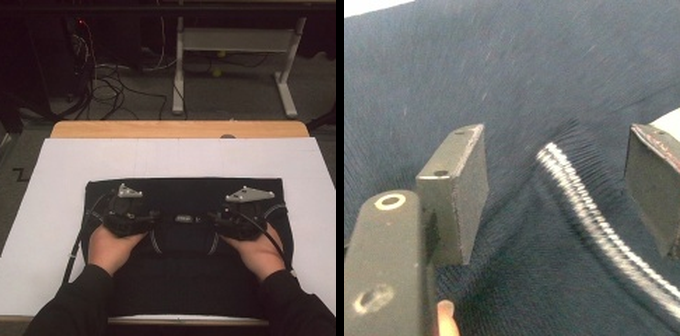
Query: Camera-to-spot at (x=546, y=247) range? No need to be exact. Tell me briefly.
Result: Close to 114 mm.
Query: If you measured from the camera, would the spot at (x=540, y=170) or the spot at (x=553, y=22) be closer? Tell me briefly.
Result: The spot at (x=540, y=170), it seems.
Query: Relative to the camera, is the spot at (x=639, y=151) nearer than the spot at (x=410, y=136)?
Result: yes
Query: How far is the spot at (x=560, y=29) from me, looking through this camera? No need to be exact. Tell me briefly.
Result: 160 mm, roughly.
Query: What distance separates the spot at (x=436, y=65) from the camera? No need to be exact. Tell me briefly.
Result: 143 mm or so.
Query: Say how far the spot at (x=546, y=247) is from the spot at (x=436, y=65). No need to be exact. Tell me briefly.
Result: The distance is about 95 mm.
